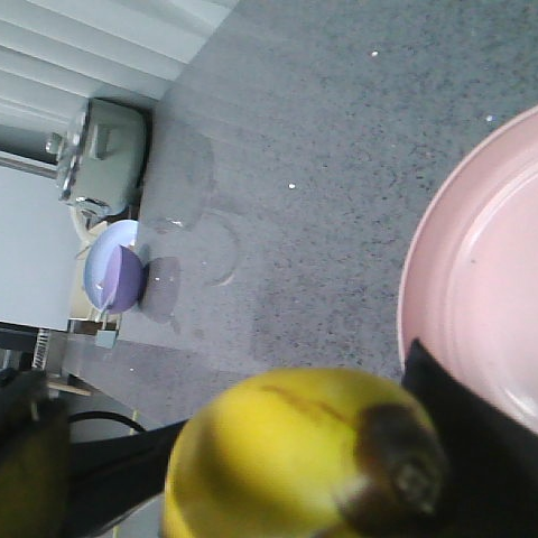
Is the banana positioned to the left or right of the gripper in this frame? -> right
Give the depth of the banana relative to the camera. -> 8.2 cm
